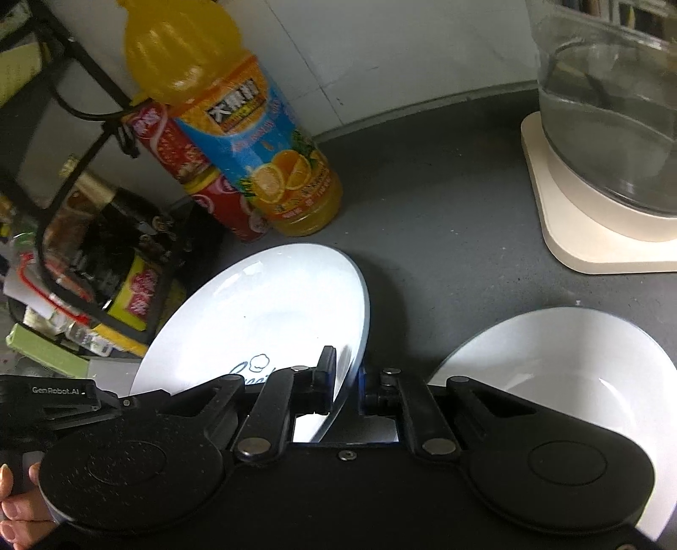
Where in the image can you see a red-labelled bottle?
(201, 180)

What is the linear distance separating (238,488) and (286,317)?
0.505 ft

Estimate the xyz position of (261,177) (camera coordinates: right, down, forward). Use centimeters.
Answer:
(-6.4, -7.8, 22.5)

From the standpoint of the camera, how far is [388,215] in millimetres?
262

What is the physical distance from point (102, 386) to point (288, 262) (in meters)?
0.404

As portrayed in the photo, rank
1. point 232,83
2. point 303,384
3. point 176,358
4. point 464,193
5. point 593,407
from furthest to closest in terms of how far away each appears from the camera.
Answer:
point 464,193 → point 176,358 → point 232,83 → point 593,407 → point 303,384

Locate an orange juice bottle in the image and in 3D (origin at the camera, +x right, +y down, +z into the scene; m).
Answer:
(257, 144), at (-0.063, -0.097, 0.204)

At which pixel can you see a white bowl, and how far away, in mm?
(558,364), 139 mm

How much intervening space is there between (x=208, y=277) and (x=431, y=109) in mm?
288

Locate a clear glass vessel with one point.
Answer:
(613, 109)

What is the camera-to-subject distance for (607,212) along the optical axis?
0.445 ft

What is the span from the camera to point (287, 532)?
0.035 metres

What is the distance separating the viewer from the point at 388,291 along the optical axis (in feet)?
0.742

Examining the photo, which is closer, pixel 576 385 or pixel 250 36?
pixel 576 385

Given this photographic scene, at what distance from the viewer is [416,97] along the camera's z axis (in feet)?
0.813

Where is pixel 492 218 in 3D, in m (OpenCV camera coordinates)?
(0.111, -0.046, 0.216)

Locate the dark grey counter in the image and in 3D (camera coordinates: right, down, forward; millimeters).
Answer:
(444,220), at (77, -46, 235)

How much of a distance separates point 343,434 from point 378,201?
19.6 cm

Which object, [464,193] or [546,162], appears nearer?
[546,162]

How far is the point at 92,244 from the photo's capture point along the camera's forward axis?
8.16 inches

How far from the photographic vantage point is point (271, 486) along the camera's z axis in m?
0.045

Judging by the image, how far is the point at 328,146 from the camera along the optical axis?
28.7 cm
